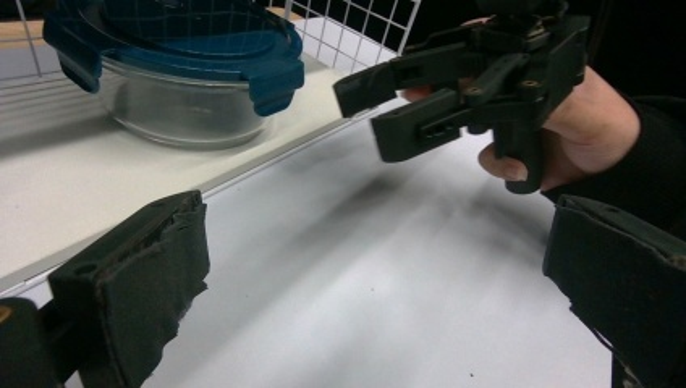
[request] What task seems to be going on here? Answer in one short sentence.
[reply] Someone seems to be using hand-held grippers near a lidded glass container.
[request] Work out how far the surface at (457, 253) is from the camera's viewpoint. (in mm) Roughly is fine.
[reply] 263 millimeters
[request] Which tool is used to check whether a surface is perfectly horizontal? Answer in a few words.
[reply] A spirit level
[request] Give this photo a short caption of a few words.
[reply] Black grippers near a glass food container
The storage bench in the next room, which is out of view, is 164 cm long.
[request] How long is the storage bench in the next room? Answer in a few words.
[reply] 164 cm
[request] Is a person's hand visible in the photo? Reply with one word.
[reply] Yes
